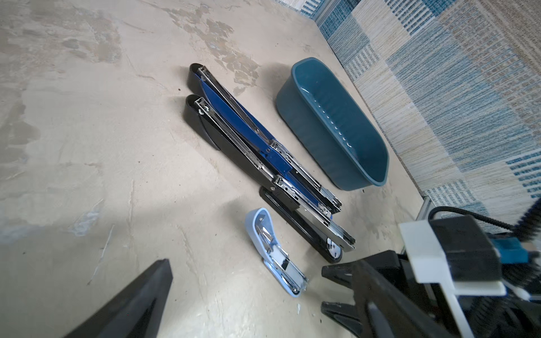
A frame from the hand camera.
Quick one: is the teal bin at pixel (330, 163) leftward of the tool tip? Write 1 for yes and 0 for no.

0

fingers to the small light-blue stapler at pixel (275, 251) how far
No need to be exact.

Around 13cm.

How much more must the gripper move forward for its fingers to be level with the teal bin at pixel (330, 163)? No need to be exact.

Around 23cm.

